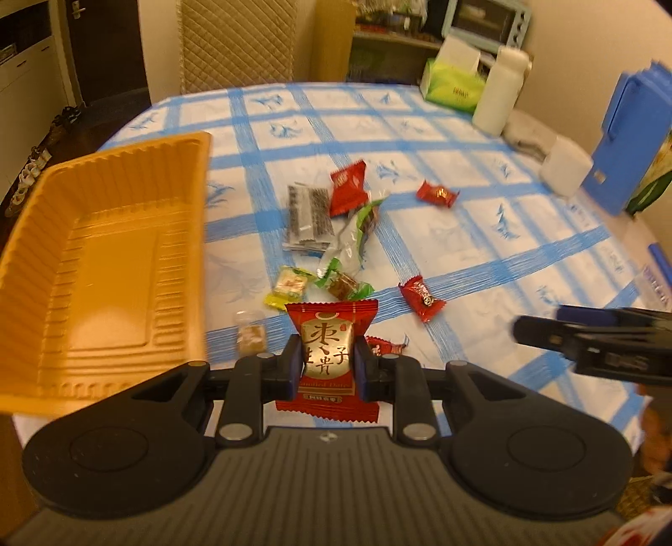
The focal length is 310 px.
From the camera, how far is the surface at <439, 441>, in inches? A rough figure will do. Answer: 2 in
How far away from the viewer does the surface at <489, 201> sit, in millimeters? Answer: 381 mm
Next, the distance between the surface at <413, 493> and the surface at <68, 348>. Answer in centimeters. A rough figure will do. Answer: 29 cm
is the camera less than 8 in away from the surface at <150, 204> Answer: no
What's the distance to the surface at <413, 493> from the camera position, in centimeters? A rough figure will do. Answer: 4 cm
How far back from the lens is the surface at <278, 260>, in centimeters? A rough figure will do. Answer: 28 cm
